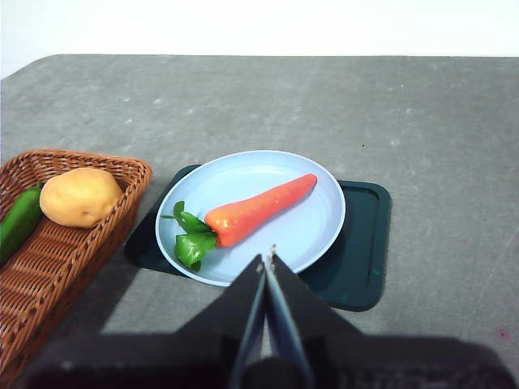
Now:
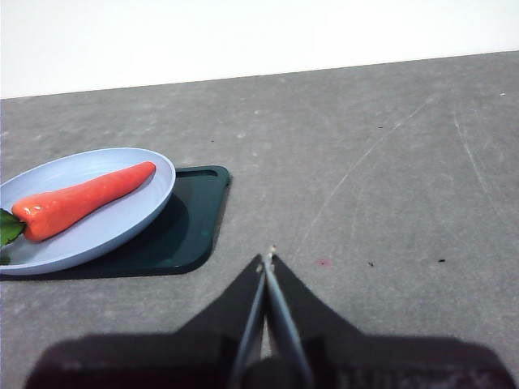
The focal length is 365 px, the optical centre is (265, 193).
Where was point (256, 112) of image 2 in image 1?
[408, 111]
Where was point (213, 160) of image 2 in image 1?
[368, 173]
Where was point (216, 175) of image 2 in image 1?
[377, 197]
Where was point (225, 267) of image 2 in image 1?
[397, 313]
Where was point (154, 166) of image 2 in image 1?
[316, 179]
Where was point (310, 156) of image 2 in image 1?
[478, 187]
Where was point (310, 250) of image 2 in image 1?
[488, 314]
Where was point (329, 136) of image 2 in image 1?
[499, 161]
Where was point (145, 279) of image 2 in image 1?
hidden
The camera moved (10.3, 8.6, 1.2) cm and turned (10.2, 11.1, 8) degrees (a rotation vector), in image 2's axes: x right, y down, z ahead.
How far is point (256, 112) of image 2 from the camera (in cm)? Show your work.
Match in image 1: (408, 111)
Lens distortion: small
With the camera's turn undone = (408, 111) rotated by (-10.2, -11.1, -8) degrees = (321, 167)
Disparity in x = 321 - 256 = 65 px
Pixels from centre = 321 - 265 = 56 px
Depth = (focal length * move right - pixels from centre * move ahead) / disparity = (365 * 10.3 - 56 * 1.2) / 65 = (3759.5 - 67.2) / 65 = 3692.3 / 65 = 56.8 cm
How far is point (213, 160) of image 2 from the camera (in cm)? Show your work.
Match in image 1: (368, 173)
Lens distortion: small
With the camera's turn undone = (368, 173) rotated by (-10.2, -11.1, -8) degrees = (296, 229)
Disparity in x = 296 - 213 = 83 px
Pixels from centre = 296 - 265 = 31 px
Depth = (focal length * move right - pixels from centre * move ahead) / disparity = (365 * 10.3 - 31 * 1.2) / 83 = (3759.5 - 37.2) / 83 = 3722.3 / 83 = 44.8 cm
